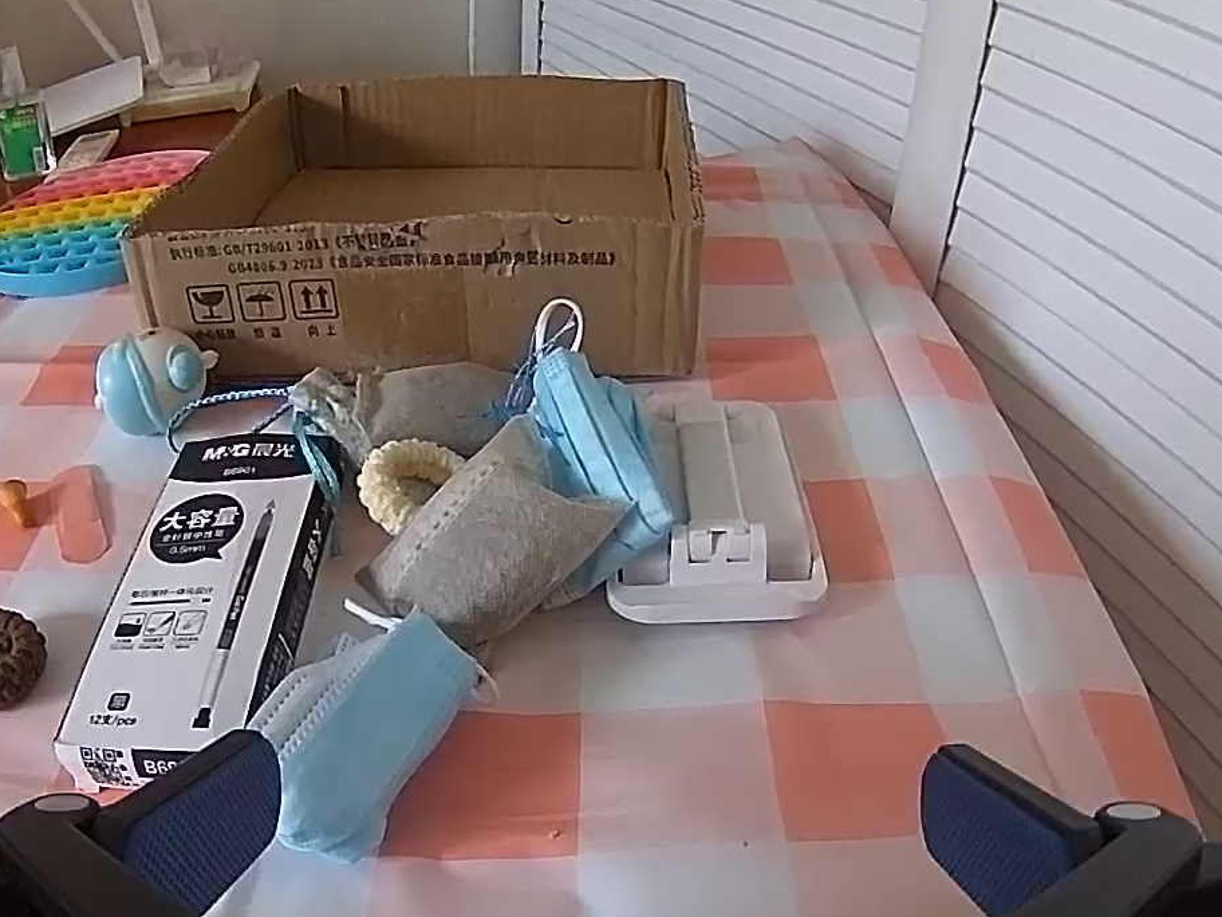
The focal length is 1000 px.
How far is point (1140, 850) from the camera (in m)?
0.08
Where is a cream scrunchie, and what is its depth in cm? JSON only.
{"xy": [403, 481], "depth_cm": 36.2}
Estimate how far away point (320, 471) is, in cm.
35.8
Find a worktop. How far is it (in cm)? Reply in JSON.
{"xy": [772, 665], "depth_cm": 31.6}
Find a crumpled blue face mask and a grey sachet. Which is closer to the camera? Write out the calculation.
Crumpled blue face mask: at (373, 734), depth ≈ 25.7 cm
Grey sachet: at (489, 548), depth ≈ 31.4 cm
Compare the depths: 25.7 < 31.4
Closer: crumpled blue face mask
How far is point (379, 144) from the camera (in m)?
0.61
